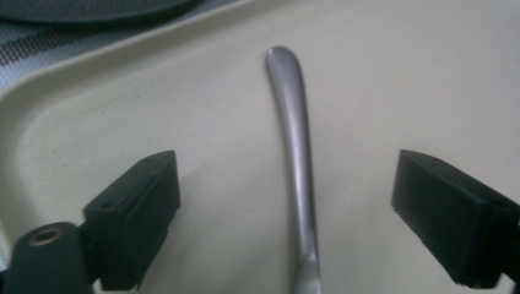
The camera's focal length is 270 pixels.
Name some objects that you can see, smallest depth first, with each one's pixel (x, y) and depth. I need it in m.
1. silver metal utensil: [283, 66]; 0.145 m
2. beige tray: [383, 77]; 0.161 m

